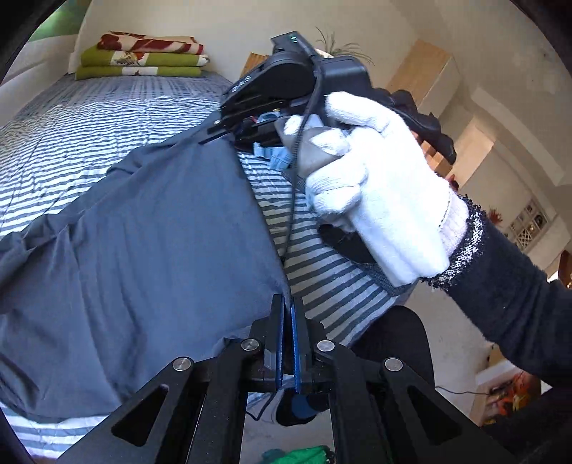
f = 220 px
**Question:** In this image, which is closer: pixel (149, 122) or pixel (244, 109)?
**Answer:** pixel (244, 109)

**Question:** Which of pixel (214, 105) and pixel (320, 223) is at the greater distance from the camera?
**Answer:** pixel (214, 105)

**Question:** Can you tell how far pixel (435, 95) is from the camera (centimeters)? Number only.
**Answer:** 198.3

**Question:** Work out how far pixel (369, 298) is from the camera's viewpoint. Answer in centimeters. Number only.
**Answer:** 37.0

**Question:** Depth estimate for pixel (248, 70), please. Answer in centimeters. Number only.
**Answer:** 117.9

